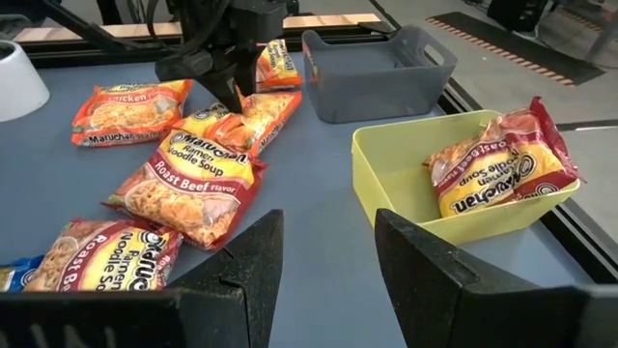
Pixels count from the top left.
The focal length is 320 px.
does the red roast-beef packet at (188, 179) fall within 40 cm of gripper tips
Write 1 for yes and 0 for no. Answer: 1
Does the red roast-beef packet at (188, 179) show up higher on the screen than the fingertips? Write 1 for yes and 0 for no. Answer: 1
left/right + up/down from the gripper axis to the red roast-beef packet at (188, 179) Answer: 12.4 cm to the left and 5.5 cm down
